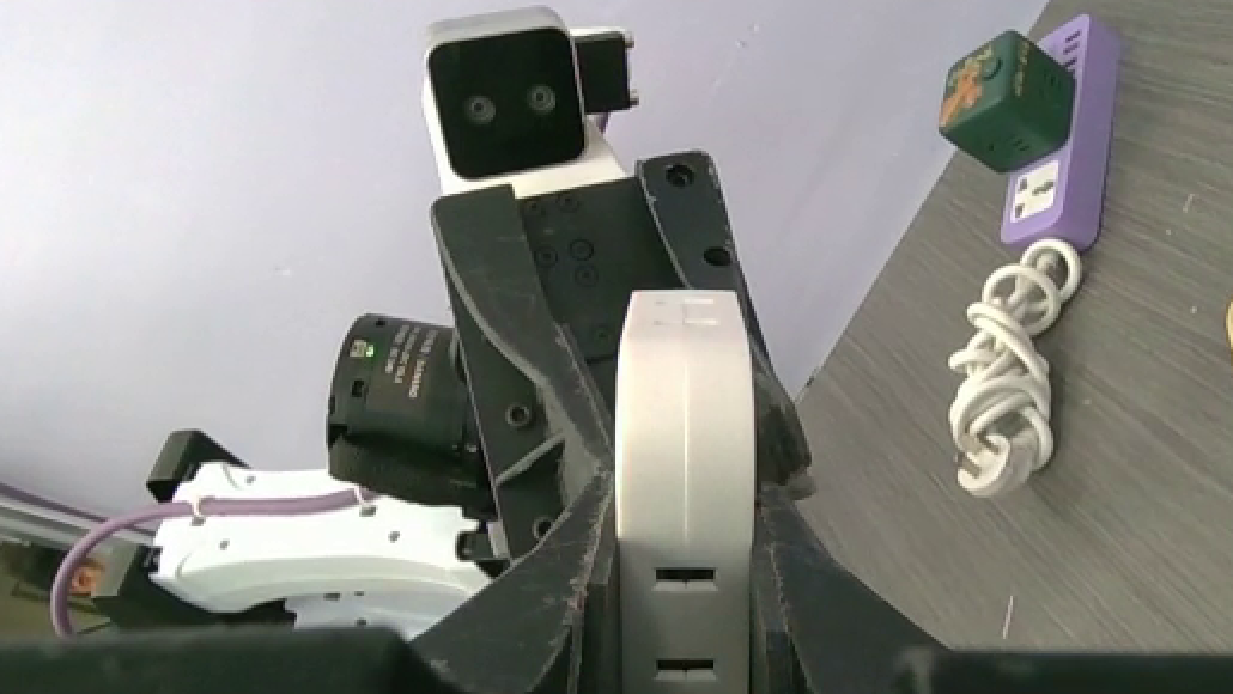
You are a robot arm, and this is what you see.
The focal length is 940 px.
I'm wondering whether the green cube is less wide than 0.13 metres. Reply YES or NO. YES
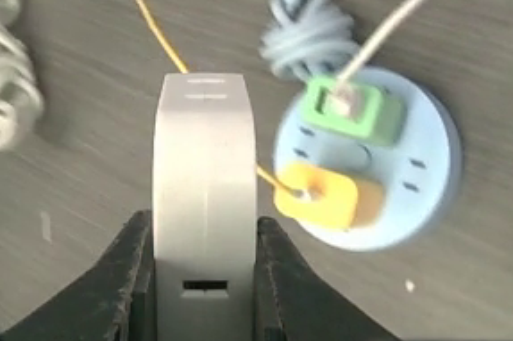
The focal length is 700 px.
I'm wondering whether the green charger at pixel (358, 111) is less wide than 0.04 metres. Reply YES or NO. YES
